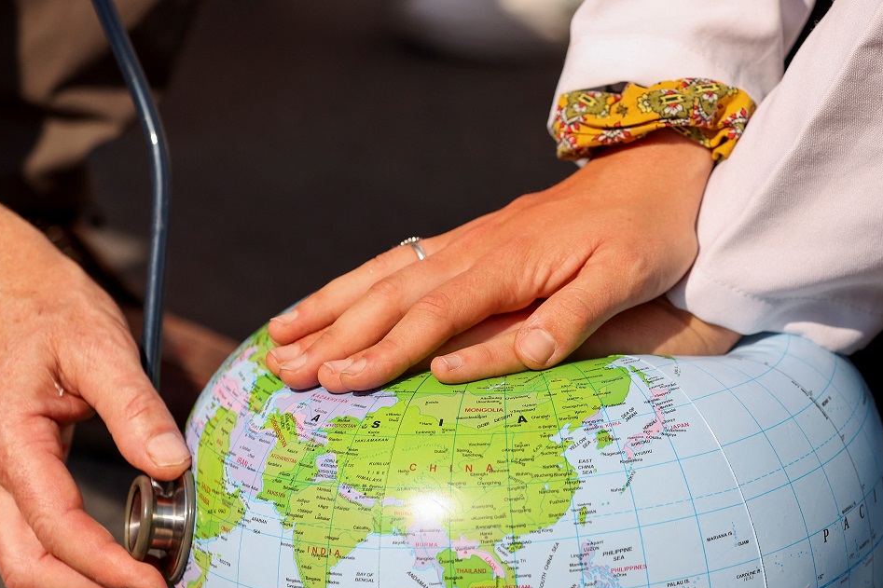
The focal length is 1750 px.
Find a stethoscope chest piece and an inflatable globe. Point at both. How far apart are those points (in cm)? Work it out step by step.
Stethoscope chest piece: at (161, 523), depth ≈ 70.7 cm
Inflatable globe: at (537, 575), depth ≈ 65.9 cm
Offset in the image plane ≈ 15.2 cm
Depth offset = 70.7 - 65.9 = 4.8 cm
Distance = √(offset in the image plane² + depth offset²) = √(15.2² + 4.8²) = 15.9 cm
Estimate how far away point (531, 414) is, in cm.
68.0
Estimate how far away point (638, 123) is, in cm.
76.9
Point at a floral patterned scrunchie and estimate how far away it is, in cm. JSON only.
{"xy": [649, 116], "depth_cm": 76.7}
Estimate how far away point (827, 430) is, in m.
0.72
